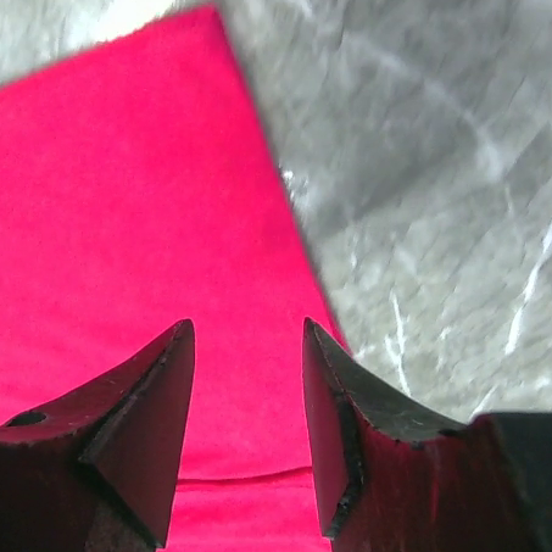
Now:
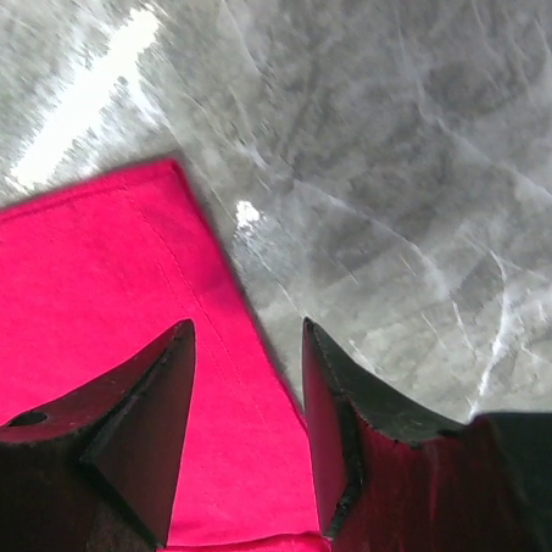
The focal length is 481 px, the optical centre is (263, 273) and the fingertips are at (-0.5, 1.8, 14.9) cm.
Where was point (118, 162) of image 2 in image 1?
[156, 12]
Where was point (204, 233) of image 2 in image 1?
[243, 99]
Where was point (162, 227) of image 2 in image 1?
[198, 92]
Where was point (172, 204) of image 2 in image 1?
[211, 62]
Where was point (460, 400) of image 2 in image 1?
[503, 306]
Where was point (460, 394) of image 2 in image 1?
[504, 298]
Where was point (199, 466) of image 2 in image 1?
[224, 387]
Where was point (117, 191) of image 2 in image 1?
[153, 47]
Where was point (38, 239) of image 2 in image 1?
[65, 110]
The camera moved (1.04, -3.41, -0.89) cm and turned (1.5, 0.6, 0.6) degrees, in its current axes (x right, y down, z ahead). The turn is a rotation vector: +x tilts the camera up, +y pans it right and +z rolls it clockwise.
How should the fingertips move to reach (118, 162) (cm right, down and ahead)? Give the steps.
In image 1: (156, 12)
Lens distortion: small
Without the rotation = (156, 12) rotated by (-1.5, -0.6, -0.6) degrees = (150, 29)
Shift in y = 29 - 162 = -133 px
Pixels from centre = 29 - 273 = -244 px
Depth = (focal length * move down - pixels from centre * move ahead) / shift = (481 * (-3.41) - (-244) * (-0.89)) / (-133) = (-1640.21 - 217.16) / (-133) = -1857.37 / (-133) = 14.0 cm
Right of the camera = (x - centre x) * depth / focal length = (118 - 263) * 14.0 / 481 = -4.2 cm
Down from the camera = (y - centre y) * depth / focal length = (162 - 273) * 14.0 / 481 = -3.2 cm
From the fingertips = (right, down, depth) - fingertips = (-4.2, -3.2, 14.0) - (-0.5, 1.8, 14.9) = (-3.7, -5.0, -0.9) cm
Would closing now pinch that exact spot? no
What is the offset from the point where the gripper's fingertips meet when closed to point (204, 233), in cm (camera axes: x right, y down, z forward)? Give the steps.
In image 1: (243, 99)
Lens distortion: small
Without the rotation = (243, 99) rotated by (-1.5, -0.6, -0.6) degrees = (236, 113)
Shift in y = 113 - 233 = -120 px
Pixels from centre = 113 - 273 = -160 px
Depth = (focal length * move down - pixels from centre * move ahead) / shift = (481 * (-3.41) - (-160) * (-0.89)) / (-120) = (-1640.21 - 142.4) / (-120) = -1782.61 / (-120) = 14.9 cm
Right of the camera = (x - centre x) * depth / focal length = (204 - 263) * 14.9 / 481 = -1.8 cm
Down from the camera = (y - centre y) * depth / focal length = (233 - 273) * 14.9 / 481 = -1.2 cm
From the fingertips = (right, down, depth) - fingertips = (-1.8, -1.2, 14.9) - (-0.5, 1.8, 14.9) = (-1.3, -3.0, 0.0) cm
Would closing now pinch that exact spot? no
